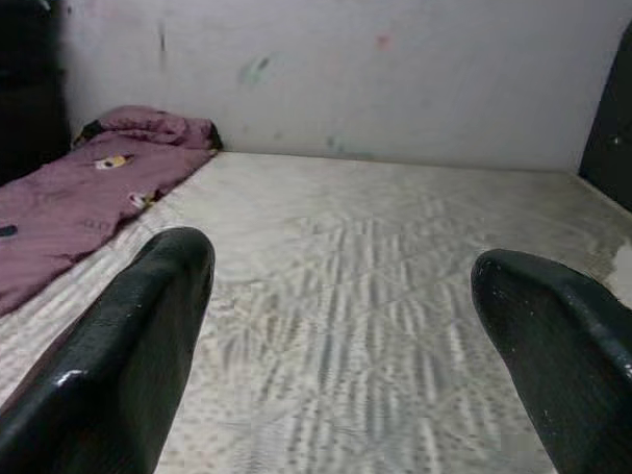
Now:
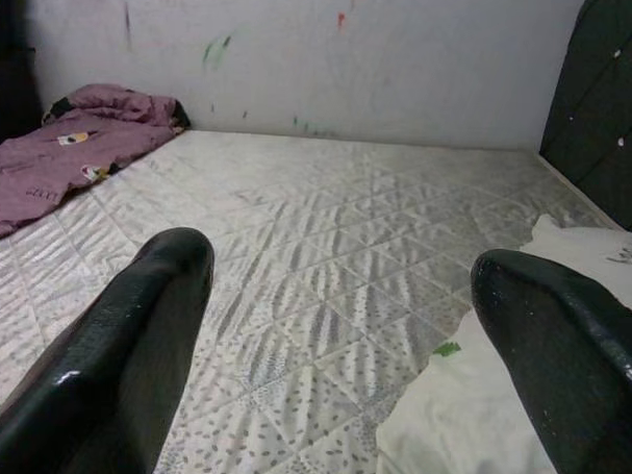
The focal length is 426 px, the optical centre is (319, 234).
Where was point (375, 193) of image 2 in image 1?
[429, 219]
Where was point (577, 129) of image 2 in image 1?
[625, 153]
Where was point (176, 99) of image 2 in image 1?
[211, 121]
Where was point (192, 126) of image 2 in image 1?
[224, 148]
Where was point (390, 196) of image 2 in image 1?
[446, 222]
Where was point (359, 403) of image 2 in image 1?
[489, 459]
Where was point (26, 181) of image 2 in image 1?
[74, 210]
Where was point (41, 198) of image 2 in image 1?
[93, 228]
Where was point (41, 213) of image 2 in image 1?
[96, 244]
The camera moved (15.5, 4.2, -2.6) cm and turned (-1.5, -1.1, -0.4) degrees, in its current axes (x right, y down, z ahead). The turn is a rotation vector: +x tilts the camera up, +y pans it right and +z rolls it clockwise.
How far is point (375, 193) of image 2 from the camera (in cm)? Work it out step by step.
Match in image 1: (429, 219)
Lens distortion: small
Without the rotation = (429, 219) rotated by (1.5, 1.1, 0.4) degrees = (438, 209)
Parallax in x = 438 − 375 = 63 px
Pixels from centre = 438 − 319 = 119 px
Depth = (focal length × move right − pixels from centre × move ahead) / parallax = (426 × 15.5 − 119 × (-2.6)) / 63 = (6603 − (-309.4)) / 63 = 6912.4 / 63 = 109.7 cm
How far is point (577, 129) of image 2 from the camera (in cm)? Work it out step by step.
Match in image 1: (625, 153)
Lens distortion: small
Without the rotation = (625, 153) rotated by (1.5, 1.1, 0.4) degrees = (640, 142)
Parallax in x = 640 − 577 = 63 px
Pixels from centre = 640 − 319 = 321 px
Depth = (focal length × move right − pixels from centre × move ahead) / parallax = (426 × 15.5 − 321 × (-2.6)) / 63 = (6603 − (-834.6)) / 63 = 7437.6 / 63 = 118.1 cm
